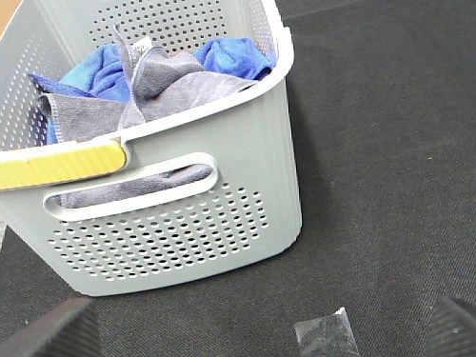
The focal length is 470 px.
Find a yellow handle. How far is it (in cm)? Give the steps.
Pixel: (48, 167)
Edges: (40, 147), (45, 184)
Span in the image = sqrt((45 - 40)**2 + (184 - 147)**2) = 37 px
Actual span ~ 2.5 cm
Depth = focal length * actual span / span in the image = 470 * 2.5 / 37 = 31.8 cm
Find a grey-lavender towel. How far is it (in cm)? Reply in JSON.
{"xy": [166, 85], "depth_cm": 45.9}
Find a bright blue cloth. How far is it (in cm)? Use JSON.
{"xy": [105, 67], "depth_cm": 55.8}
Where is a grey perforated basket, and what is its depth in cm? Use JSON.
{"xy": [200, 239], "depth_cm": 38.4}
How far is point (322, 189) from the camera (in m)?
0.484
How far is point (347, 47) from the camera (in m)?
0.644
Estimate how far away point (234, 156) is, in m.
0.327
